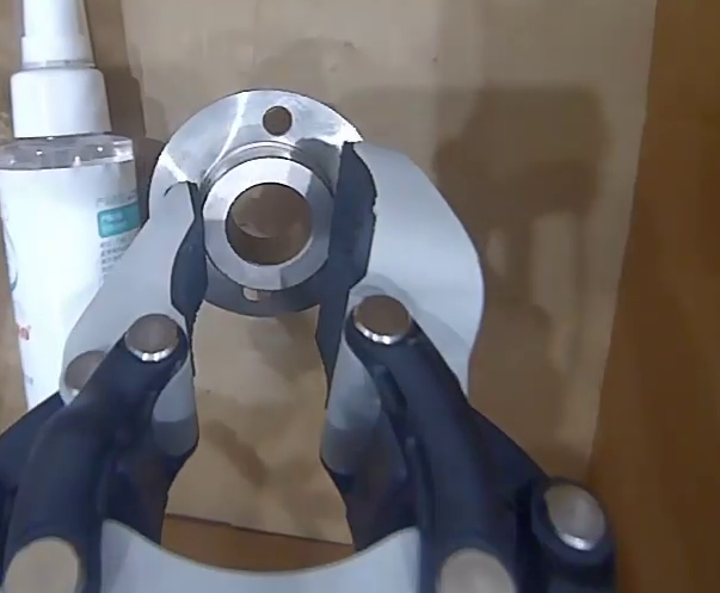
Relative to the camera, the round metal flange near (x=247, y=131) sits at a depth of 13.3 centimeters.
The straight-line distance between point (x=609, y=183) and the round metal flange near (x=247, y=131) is 10.3 centimeters.
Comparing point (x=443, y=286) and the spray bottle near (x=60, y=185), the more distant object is the spray bottle near (x=60, y=185).
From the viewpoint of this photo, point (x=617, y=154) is 16.5 centimeters away.
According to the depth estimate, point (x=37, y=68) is 12.8 centimeters from the camera.
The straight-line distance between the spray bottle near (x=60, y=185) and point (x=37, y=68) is 3.2 centimeters.
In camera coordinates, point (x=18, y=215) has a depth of 13.2 centimeters.
